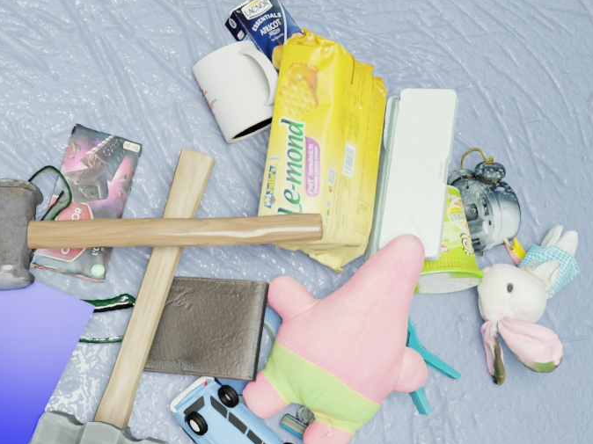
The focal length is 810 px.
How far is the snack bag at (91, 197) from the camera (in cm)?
82.6
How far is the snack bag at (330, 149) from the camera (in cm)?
86.6
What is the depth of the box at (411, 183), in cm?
91.2
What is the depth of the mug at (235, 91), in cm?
88.1
